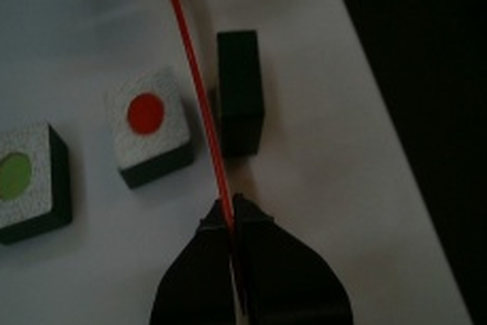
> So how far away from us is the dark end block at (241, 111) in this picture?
Maybe 14 centimetres.
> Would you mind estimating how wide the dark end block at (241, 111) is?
Close to 2 centimetres.
